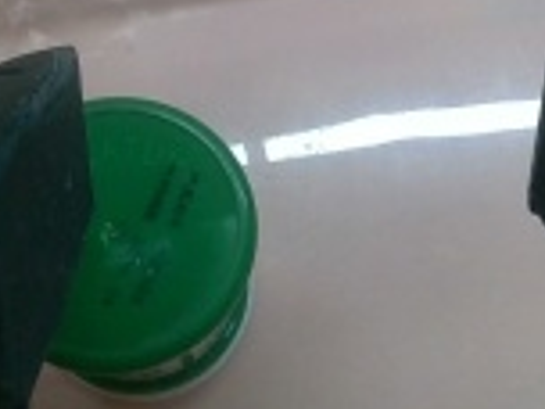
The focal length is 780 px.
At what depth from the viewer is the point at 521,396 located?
0.528 ft

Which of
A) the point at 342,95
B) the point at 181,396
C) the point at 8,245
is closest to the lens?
the point at 8,245

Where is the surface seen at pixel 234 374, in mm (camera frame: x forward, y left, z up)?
(159, 8, -34)

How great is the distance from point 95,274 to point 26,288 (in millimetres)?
29

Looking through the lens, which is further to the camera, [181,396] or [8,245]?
[181,396]

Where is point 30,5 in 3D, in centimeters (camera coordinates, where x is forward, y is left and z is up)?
(17.9, 5.6, 4.6)

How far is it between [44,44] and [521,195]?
11.3cm

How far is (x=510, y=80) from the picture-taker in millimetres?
182

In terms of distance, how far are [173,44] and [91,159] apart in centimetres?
7.2

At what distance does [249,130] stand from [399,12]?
48 millimetres

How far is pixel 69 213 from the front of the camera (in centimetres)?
9.4

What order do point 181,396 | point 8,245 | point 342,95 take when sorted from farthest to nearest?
point 342,95
point 181,396
point 8,245

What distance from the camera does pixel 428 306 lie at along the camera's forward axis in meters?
0.165

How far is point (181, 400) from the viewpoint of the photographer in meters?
0.157

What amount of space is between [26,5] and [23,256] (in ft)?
0.383

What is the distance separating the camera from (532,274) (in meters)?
0.169

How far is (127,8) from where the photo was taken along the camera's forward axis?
0.590ft

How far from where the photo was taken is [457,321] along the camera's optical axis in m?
0.165

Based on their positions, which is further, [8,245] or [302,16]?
[302,16]

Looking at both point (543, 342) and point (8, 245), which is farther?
point (543, 342)

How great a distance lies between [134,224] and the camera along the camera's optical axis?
0.110 m

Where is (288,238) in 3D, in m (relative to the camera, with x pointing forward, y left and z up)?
(0.167, -0.003, -0.007)

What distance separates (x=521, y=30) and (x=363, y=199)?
0.195ft
